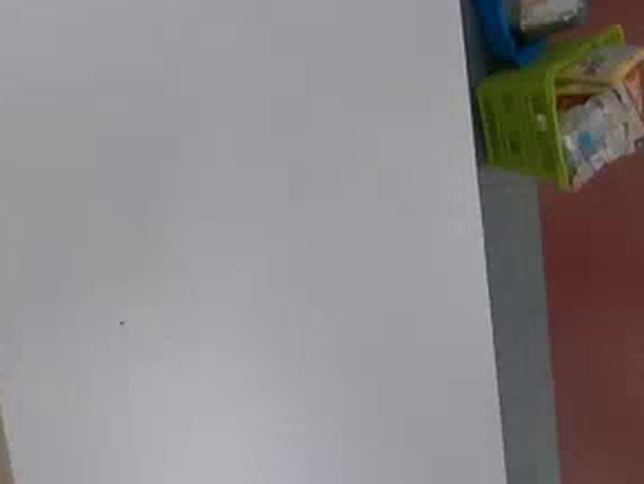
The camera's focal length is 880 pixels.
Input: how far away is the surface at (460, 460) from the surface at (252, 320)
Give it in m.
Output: 0.150
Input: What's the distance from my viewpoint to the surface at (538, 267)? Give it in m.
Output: 2.214
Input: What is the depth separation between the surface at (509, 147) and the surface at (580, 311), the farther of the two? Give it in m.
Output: 0.504
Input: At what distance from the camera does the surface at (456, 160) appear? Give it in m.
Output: 0.366
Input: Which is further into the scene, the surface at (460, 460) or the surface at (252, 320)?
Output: surface at (460, 460)
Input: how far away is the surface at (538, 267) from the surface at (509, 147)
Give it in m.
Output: 0.416
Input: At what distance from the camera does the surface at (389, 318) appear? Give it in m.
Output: 0.343
